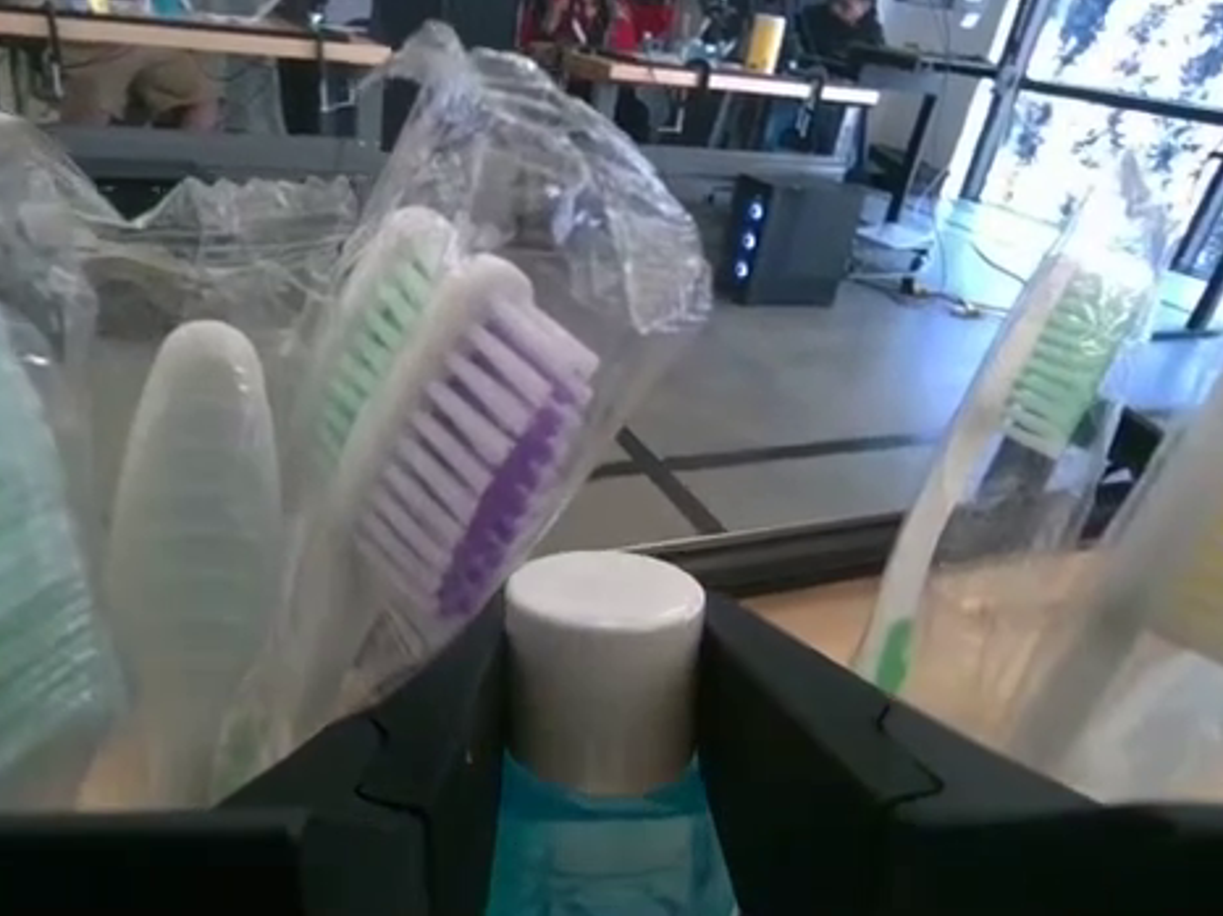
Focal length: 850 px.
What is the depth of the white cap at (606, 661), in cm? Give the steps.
True size ≈ 2.7 cm
Edges: (606, 552), (606, 793)
Size in pixels = 793 - 552 = 241 px
Depth = focal length × true size / size in pixels = 850 × 2.7 / 241 = 9.5 cm
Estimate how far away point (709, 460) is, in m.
2.097
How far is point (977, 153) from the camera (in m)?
4.334
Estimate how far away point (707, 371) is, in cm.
253.0
